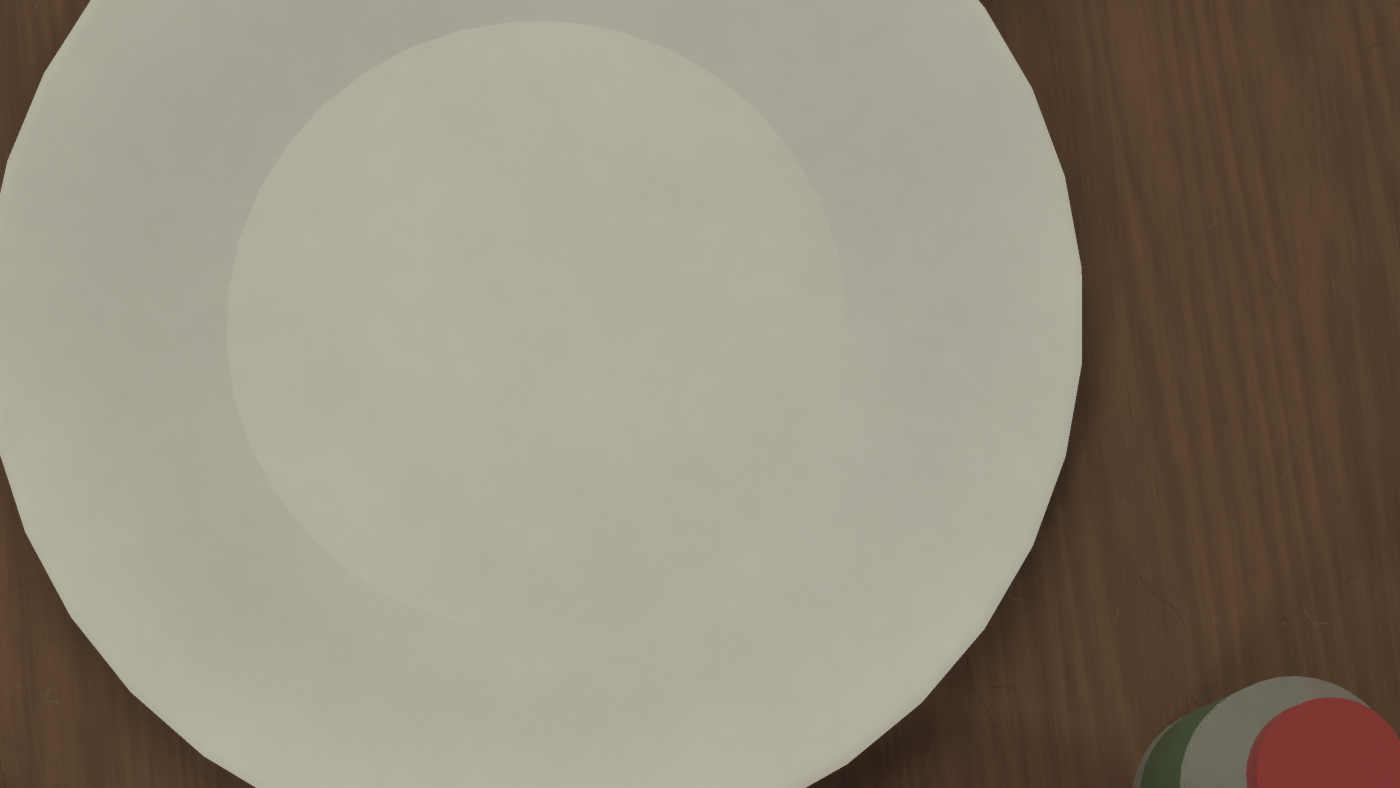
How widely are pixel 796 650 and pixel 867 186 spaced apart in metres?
0.112

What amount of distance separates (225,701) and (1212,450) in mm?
238

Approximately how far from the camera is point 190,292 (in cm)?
87.2

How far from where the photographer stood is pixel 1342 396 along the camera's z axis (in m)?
0.878

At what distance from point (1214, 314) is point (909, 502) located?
0.088 meters

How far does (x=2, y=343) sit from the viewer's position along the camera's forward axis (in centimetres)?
85.3

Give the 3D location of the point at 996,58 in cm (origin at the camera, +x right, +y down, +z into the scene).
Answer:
(6.9, -7.8, 86.6)

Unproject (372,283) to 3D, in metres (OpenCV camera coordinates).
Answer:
(-0.077, -0.026, 0.876)

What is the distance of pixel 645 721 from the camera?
85.2cm

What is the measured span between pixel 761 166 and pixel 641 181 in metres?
0.029

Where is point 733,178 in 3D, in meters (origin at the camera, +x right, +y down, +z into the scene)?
(0.008, -0.051, 0.881)

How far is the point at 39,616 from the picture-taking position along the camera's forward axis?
867 mm

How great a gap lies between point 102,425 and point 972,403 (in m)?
0.202

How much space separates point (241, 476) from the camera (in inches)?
34.12

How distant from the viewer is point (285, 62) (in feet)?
2.885

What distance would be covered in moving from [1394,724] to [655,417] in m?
0.187

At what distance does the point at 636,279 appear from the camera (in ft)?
2.876

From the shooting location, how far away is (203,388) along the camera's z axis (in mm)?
869
